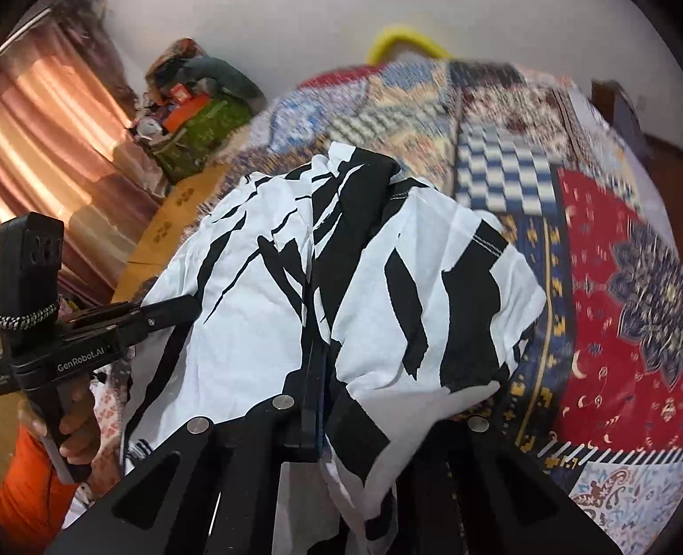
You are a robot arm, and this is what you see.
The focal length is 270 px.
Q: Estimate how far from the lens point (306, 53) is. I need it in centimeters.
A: About 104.5 centimeters
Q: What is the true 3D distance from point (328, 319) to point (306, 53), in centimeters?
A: About 150.8 centimeters
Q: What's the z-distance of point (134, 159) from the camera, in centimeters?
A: About 130.2 centimeters
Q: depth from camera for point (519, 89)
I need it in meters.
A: About 0.306 meters
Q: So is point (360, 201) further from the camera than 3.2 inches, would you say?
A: Yes
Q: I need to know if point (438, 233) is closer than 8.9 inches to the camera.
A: Yes
